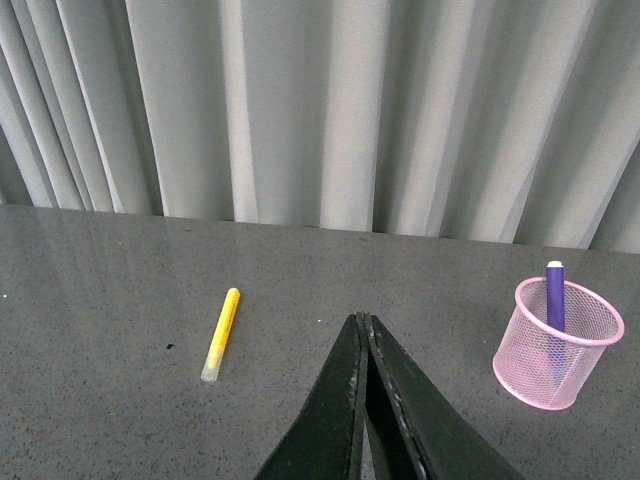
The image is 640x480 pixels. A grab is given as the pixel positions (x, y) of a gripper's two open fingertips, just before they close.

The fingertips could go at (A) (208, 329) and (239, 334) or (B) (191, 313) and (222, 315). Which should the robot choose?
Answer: A

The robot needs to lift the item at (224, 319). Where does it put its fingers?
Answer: [[208, 329], [239, 331]]

